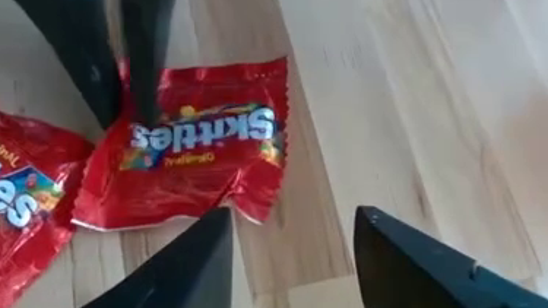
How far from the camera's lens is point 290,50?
219 millimetres

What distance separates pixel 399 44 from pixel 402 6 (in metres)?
0.024

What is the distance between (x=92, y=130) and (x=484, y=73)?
0.624ft

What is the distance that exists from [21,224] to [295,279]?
0.329 feet

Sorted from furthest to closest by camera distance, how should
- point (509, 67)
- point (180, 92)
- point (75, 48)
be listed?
point (509, 67) > point (180, 92) > point (75, 48)

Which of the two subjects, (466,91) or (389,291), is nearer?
(389,291)

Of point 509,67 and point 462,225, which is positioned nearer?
point 462,225

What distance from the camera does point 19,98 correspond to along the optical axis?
0.180 meters

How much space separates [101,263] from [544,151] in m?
0.209

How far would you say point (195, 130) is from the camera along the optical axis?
18.5 centimetres

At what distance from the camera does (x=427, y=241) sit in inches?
3.45

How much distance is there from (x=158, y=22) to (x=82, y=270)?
9.1 centimetres

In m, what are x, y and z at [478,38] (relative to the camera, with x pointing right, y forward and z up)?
(0.107, 0.250, 0.061)

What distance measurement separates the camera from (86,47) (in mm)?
166

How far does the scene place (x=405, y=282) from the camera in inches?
3.12

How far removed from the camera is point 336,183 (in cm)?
20.2

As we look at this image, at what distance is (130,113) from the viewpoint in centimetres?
18.3

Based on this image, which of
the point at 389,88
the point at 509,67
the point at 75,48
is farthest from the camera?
the point at 509,67

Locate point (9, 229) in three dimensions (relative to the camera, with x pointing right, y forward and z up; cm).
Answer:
(-8.8, 15.4, -2.5)

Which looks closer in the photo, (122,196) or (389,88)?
(122,196)

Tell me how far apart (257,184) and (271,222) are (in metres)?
0.017

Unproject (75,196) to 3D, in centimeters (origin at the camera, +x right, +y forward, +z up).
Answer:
(-7.1, 16.7, -1.5)

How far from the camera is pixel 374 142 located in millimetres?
213
